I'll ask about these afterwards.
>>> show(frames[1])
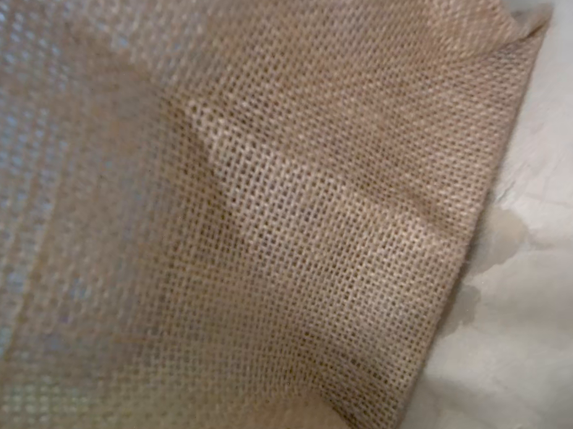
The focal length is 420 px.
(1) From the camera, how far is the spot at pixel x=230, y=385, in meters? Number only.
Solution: 0.114
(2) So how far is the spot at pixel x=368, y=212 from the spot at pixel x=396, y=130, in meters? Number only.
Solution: 0.027
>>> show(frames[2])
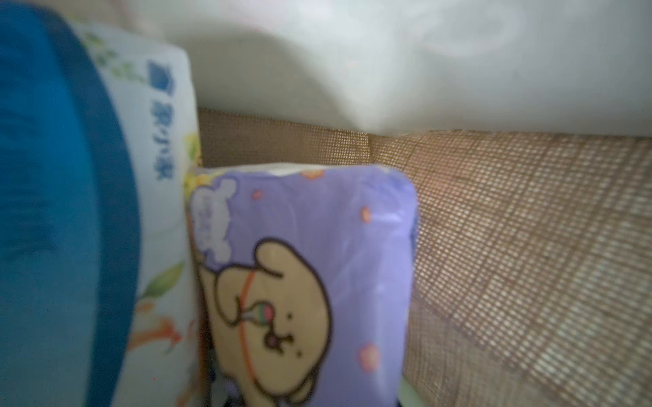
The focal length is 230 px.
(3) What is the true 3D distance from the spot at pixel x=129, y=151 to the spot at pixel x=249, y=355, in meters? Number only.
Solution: 0.057
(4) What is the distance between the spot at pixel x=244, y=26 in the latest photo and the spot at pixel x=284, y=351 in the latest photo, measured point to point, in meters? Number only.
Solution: 0.077
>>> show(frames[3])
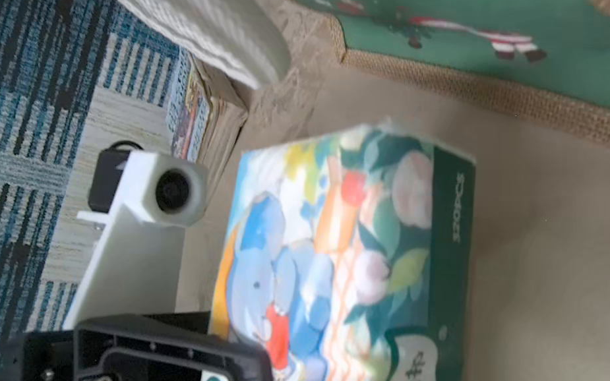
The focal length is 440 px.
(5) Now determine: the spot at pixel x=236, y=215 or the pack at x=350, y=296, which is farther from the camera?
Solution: spot at pixel x=236, y=215
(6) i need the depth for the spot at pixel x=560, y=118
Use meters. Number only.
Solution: 0.173
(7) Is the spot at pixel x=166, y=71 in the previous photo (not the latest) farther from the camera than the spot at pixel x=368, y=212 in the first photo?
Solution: no
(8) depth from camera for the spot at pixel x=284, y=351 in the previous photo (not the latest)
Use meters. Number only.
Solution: 0.059
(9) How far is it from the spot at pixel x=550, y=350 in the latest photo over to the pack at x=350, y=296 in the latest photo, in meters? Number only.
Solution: 0.092
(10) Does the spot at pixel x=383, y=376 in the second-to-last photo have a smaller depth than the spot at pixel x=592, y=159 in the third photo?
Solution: yes
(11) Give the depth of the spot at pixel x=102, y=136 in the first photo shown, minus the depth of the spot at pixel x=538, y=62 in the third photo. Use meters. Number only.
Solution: -0.083
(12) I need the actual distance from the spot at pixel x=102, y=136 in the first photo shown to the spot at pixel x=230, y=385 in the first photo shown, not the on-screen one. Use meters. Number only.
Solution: 0.065
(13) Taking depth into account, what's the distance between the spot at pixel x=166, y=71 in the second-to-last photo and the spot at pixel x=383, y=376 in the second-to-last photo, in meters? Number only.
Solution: 0.094
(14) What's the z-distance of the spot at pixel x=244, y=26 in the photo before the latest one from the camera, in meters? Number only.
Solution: 0.055
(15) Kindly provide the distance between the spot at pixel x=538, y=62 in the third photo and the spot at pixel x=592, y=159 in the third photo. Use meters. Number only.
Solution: 0.048
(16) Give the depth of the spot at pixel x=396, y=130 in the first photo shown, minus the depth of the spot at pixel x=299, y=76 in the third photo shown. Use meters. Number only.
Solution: -0.265
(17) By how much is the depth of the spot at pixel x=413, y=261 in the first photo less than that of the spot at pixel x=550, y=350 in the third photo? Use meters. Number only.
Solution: 0.026
